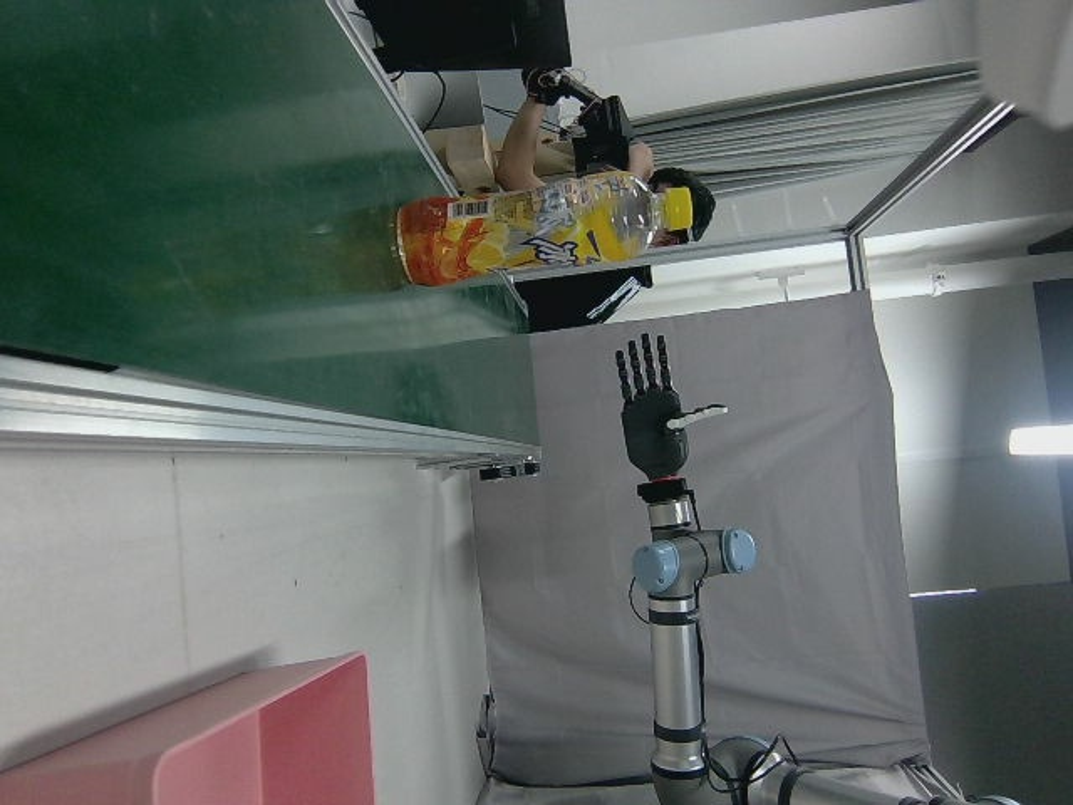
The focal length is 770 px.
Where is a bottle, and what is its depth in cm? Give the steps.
Location: (601, 217)
Edge pixels: (539, 188), (550, 263)
Size in the image = √((550 − 539)² + (263 − 188)²) = 76 px
Real size ≈ 5.6 cm
Distance from the camera = focal length × real size / size in the image = 770 × 5.6 / 76 = 56.7 cm
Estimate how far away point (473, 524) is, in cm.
175.6
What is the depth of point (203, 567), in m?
0.636
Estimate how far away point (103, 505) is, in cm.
51.9
